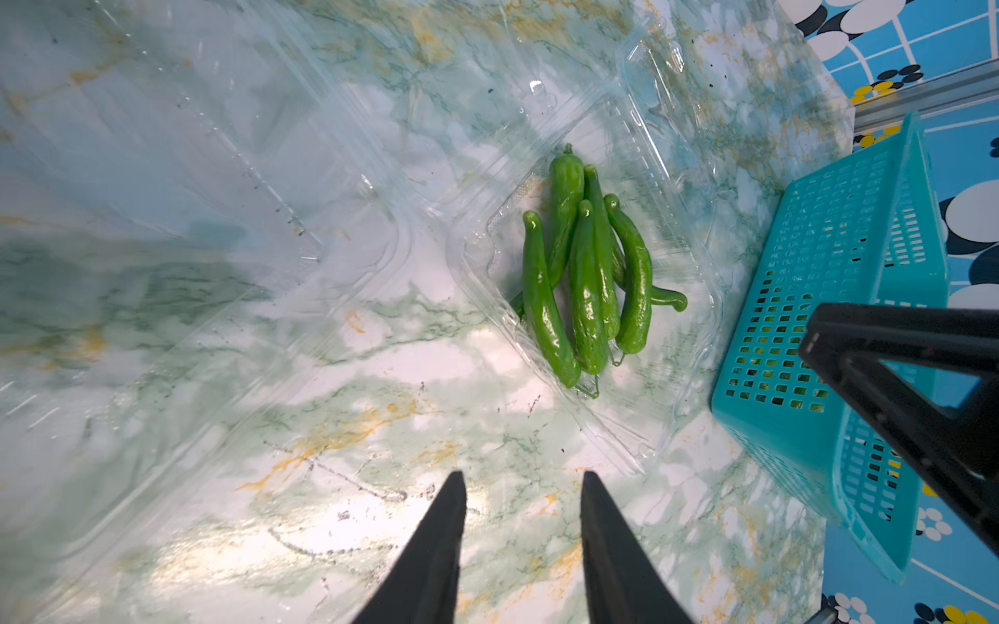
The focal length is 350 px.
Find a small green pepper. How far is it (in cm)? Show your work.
Location: (636, 317)
Endpoints: (626, 215), (638, 352)
Apparent size = √((638 - 626)² + (352 - 215)²) = 138 px
Actual size ≈ 8.5 cm
Distance = focal length × actual size / apparent size = 350 × 8.5 / 138 = 21.6 cm
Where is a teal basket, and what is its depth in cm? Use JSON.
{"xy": [855, 243], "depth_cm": 29.1}
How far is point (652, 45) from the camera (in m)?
0.28
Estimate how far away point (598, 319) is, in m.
0.20
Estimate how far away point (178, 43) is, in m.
0.13
